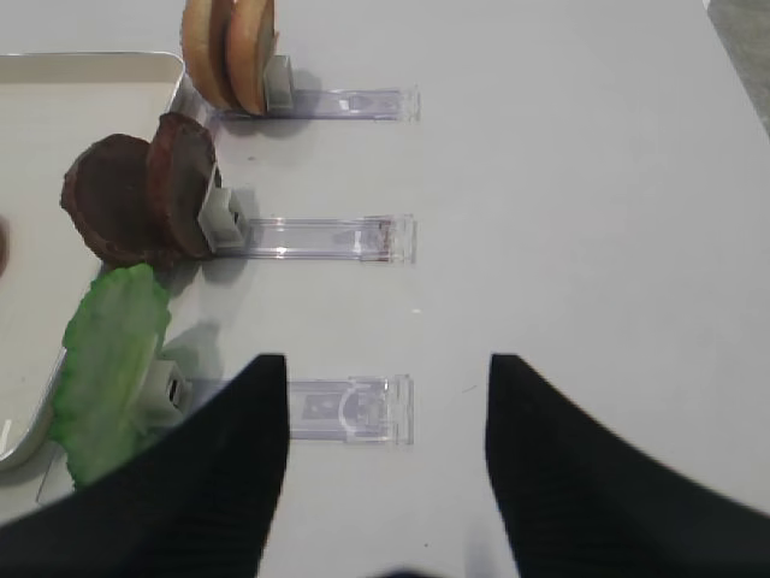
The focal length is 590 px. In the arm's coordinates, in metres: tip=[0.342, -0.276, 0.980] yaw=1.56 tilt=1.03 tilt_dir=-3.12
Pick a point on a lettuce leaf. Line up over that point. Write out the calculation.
Lettuce leaf: pixel (114, 363)
Where the gripper would land: below the picture
Gap right in the picture ≈ -0.135 m
Gap up in the picture ≈ 0.080 m
Picture right, in the arm's axes = (cos(yaw), sin(yaw)) = (cos(1.56), sin(1.56)) = (0.011, 1.000)
Picture up, in the arm's axes = (-sin(yaw), cos(yaw)) = (-1.000, 0.011)
Move = gap right · picture right + gap up · picture up = -0.135 · (0.011, 1.000) + 0.080 · (-1.000, 0.011) = (-0.081, -0.134) m
New position = tip + move = (0.342, -0.276) + (-0.081, -0.134) = (0.261, -0.410) m
Distance to move = √((-0.081)² + (-0.134)²) = 0.157 m
Lined up before moving (within 0.02 m)? 0.157 ≥ 0.02, so no
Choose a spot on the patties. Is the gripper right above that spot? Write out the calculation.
Patties: pixel (134, 200)
Where the gripper would land: below the picture
Gap right in the picture ≈ -0.167 m
Gap up in the picture ≈ 0.206 m
Picture right, in the arm's axes = (cos(yaw), sin(yaw)) = (cos(1.56), sin(1.56)) = (0.011, 1.000)
Picture up, in the arm's axes = (-sin(yaw), cos(yaw)) = (-1.000, 0.011)
Move = gap right · picture right + gap up · picture up = -0.167 · (0.011, 1.000) + 0.206 · (-1.000, 0.011) = (-0.208, -0.165) m
New position = tip + move = (0.342, -0.276) + (-0.208, -0.165) = (0.134, -0.441) m
Distance to move = √((-0.208)² + (-0.165)²) = 0.265 m
Lined up (within 0.02 m)? 0.265 ≥ 0.02, so no
